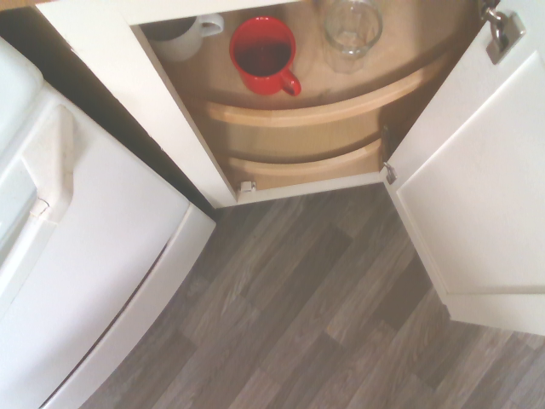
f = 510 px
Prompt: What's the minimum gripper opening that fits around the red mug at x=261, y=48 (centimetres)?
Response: 8.7 centimetres

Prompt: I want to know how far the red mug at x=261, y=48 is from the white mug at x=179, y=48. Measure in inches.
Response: 4.8 inches

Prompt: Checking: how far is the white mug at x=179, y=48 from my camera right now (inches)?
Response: 28.9 inches

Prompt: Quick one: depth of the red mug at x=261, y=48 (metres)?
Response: 0.771 metres

